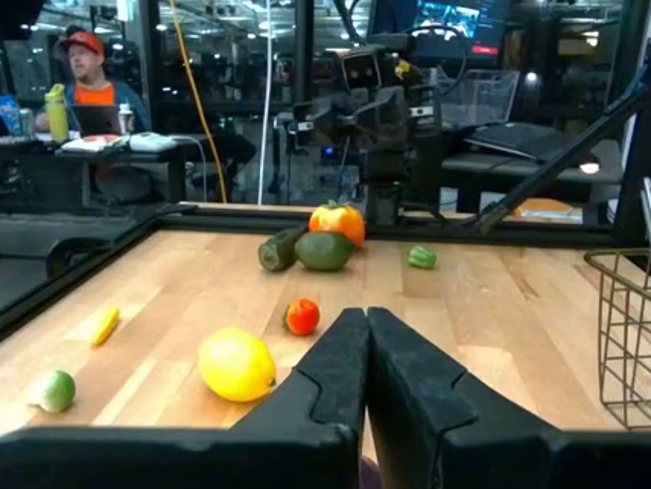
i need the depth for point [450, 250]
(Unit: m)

0.725 metres.

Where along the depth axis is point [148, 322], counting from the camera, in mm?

506 millimetres.

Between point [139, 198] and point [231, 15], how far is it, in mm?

1339 millimetres.

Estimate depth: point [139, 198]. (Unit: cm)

310.7 centimetres.

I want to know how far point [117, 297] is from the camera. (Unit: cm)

56.0 centimetres.

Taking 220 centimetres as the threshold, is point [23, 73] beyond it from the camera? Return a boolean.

True

